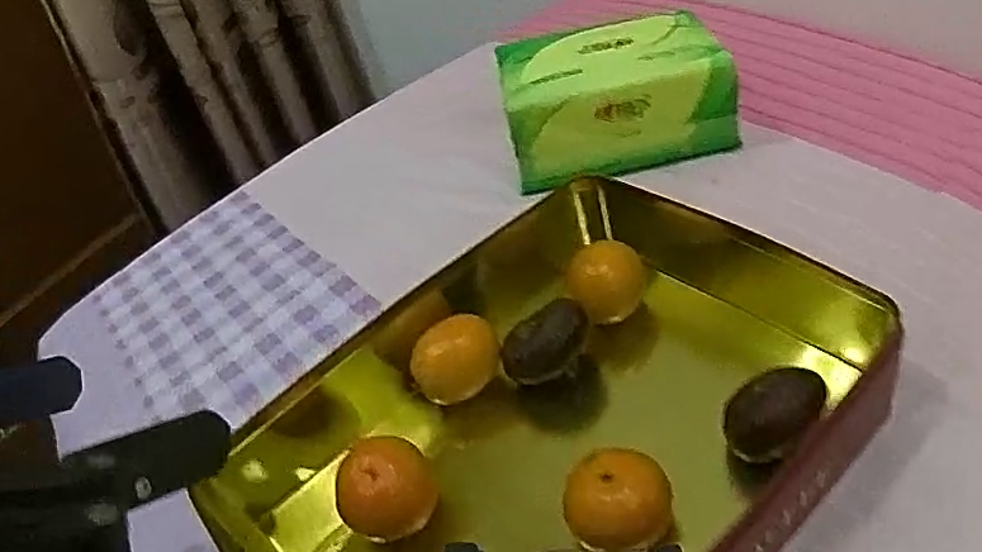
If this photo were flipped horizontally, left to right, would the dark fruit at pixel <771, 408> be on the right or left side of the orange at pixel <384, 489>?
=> left
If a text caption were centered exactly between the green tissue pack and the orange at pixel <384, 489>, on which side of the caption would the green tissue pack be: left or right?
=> right
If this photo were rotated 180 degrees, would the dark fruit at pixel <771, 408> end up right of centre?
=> no
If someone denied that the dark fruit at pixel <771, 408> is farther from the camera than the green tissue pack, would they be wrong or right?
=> right
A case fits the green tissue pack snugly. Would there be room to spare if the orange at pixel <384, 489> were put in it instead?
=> yes
